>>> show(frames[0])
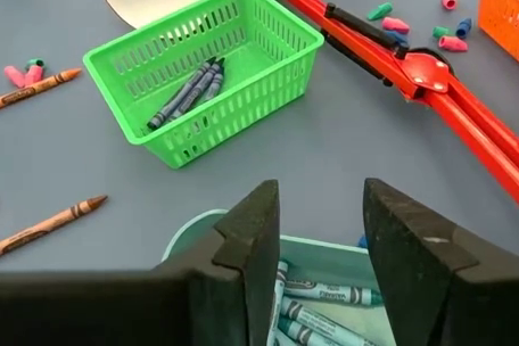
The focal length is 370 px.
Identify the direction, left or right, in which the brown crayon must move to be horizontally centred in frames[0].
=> right
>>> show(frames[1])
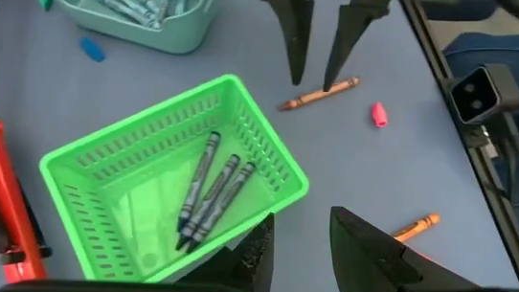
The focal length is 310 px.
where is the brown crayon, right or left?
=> right
